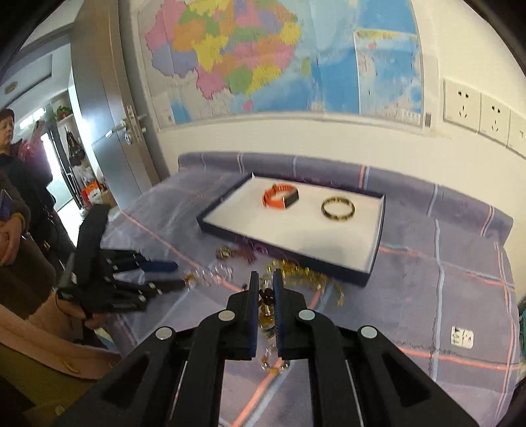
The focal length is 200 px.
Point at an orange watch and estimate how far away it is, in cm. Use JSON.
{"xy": [283, 202], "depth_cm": 36.5}
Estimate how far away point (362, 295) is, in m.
0.221
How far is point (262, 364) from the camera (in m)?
0.178
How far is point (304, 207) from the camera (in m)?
0.369
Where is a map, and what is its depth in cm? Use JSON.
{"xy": [218, 58], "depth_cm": 38.6}
